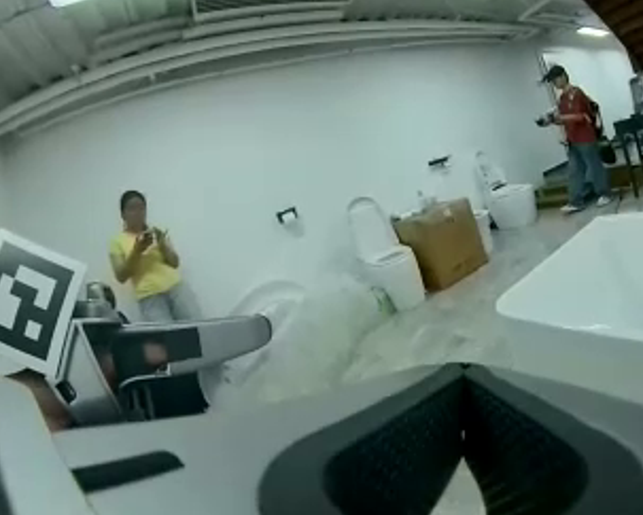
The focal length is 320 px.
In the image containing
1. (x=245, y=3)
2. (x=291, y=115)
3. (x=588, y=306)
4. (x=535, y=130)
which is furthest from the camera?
(x=535, y=130)

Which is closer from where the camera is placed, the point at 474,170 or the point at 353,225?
the point at 353,225

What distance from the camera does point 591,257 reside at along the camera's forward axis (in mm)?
864

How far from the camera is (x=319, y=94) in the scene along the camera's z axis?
3022 millimetres

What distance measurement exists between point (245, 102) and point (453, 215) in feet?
7.006

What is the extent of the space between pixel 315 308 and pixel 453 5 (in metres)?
4.174

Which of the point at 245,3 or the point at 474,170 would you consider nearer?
the point at 245,3

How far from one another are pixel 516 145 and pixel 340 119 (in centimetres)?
247.9

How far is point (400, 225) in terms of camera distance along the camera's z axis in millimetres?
2762

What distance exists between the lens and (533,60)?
3609mm

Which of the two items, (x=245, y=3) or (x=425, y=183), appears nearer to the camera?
(x=245, y=3)

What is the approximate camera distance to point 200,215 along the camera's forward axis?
2.900m

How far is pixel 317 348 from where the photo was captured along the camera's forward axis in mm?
245

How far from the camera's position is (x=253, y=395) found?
9.27 inches

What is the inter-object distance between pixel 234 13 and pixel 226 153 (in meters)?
1.152

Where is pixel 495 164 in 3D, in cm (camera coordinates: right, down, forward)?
(205.1, -113.7, 337.9)

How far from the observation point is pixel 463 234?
2.512 metres

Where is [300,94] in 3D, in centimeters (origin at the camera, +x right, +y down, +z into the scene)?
(-28.5, -153.7, 298.6)

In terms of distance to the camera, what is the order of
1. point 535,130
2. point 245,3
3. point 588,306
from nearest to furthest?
point 588,306, point 245,3, point 535,130

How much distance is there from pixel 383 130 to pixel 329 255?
1397mm

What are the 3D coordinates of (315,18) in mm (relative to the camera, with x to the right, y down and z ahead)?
(-210, -2003, 2418)

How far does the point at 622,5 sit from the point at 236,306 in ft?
18.397

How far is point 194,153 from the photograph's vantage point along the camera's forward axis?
9.366 ft
